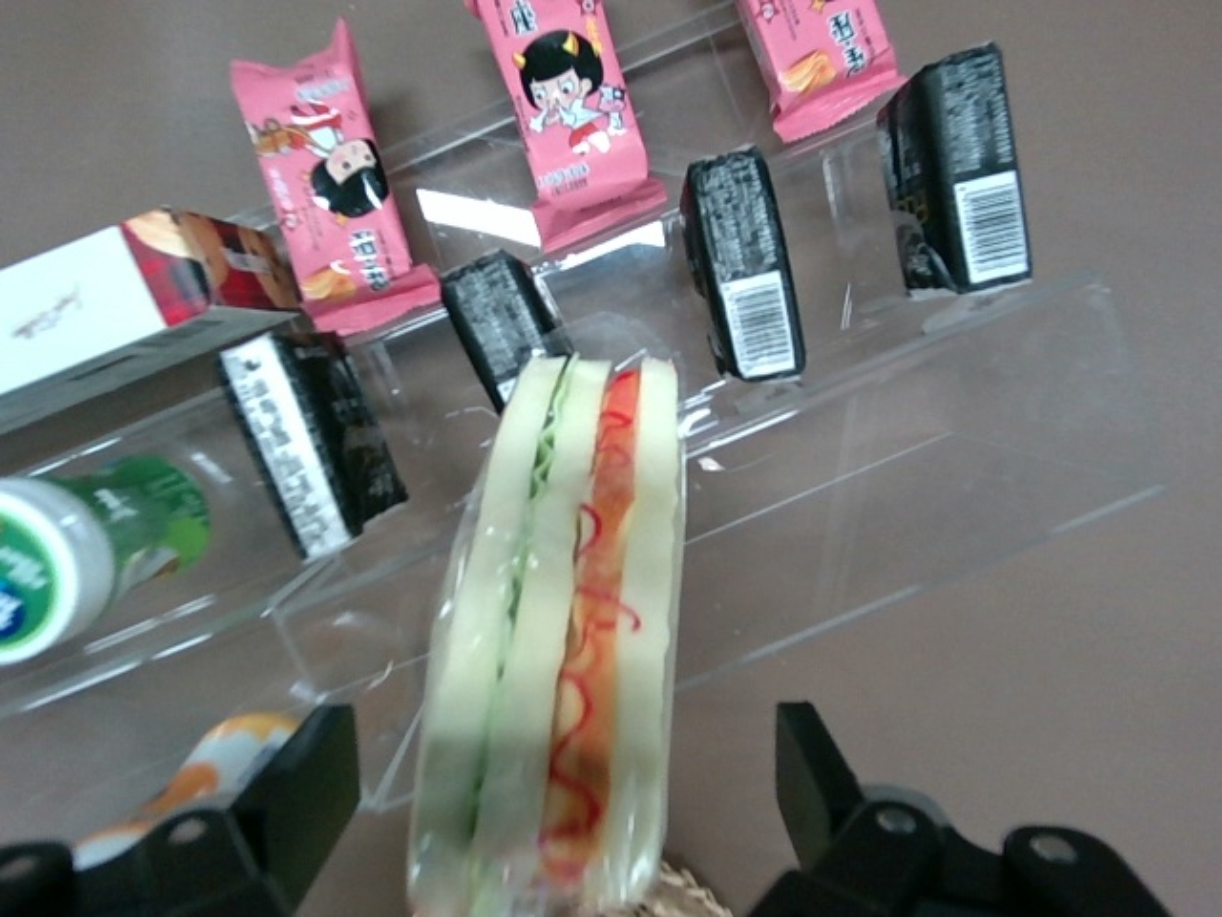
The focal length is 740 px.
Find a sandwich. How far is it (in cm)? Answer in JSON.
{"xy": [566, 650], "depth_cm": 16.7}
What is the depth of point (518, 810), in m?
0.15
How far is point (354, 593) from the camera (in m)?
0.26
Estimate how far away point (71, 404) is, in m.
0.34
